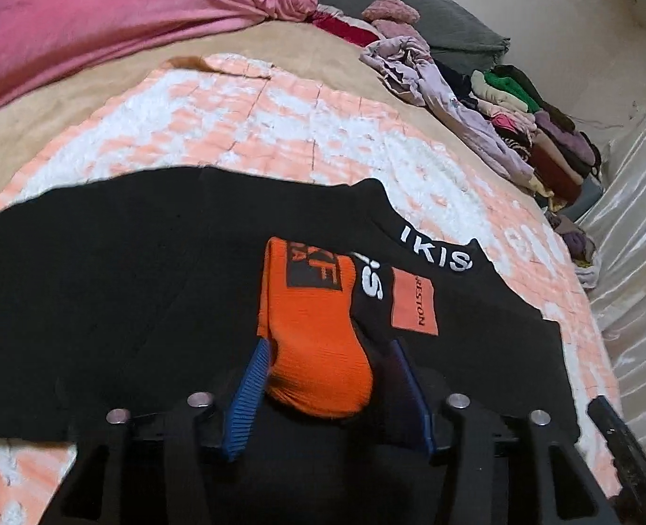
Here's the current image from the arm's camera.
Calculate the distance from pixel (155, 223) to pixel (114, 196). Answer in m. 0.036 meters.
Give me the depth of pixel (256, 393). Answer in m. 0.089 meters.
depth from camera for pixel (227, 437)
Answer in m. 0.061 meters.
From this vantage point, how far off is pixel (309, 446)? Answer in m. 0.104 meters.
